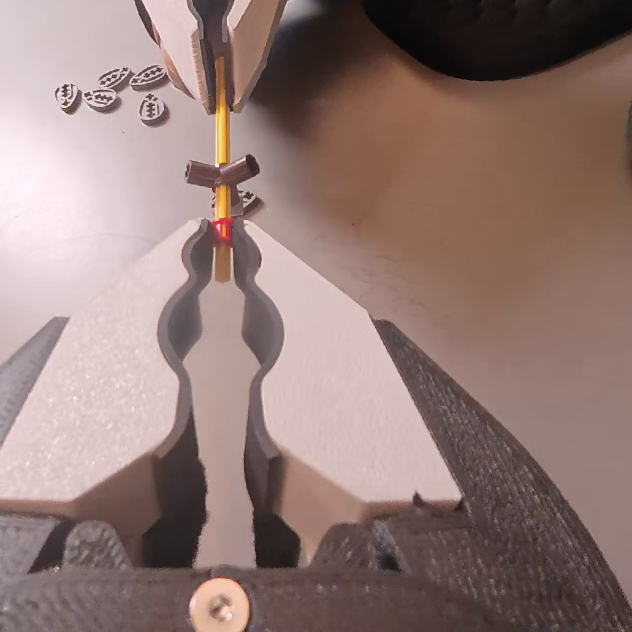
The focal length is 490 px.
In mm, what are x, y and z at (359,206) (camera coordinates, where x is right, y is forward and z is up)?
(18, 238, 53)

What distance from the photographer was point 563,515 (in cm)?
7.3

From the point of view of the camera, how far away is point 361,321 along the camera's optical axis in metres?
0.100

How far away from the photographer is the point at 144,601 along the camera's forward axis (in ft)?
0.168

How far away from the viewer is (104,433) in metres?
0.070

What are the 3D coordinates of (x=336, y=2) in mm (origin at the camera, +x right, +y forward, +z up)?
(11, 306, 200)

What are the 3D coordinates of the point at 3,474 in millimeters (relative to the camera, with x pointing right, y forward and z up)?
(-43, 62, -21)

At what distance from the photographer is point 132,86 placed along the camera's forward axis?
10.70 inches

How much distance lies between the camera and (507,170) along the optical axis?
24.6 centimetres

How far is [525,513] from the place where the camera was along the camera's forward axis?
0.072m

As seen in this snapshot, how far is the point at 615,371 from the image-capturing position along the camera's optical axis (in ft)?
0.675

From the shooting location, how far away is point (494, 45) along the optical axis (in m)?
0.261
